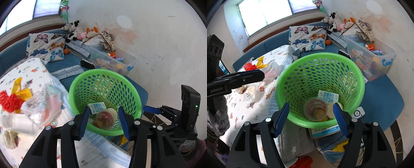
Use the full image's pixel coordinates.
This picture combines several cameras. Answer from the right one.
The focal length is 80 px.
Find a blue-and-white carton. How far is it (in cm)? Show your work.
Pixel: (328, 96)
Endpoints: (317, 95), (338, 99)
Apparent size = sqrt((338 - 317)^2 + (99 - 95)^2) = 21 px
Physical size: about 10.7 cm
Distance from the camera = focal length * physical size / apparent size = 80 * 10.7 / 21 = 40.8 cm
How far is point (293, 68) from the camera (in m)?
0.300
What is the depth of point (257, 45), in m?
1.113
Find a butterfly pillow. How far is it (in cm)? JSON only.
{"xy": [308, 37], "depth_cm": 102.7}
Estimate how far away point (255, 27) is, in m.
1.320
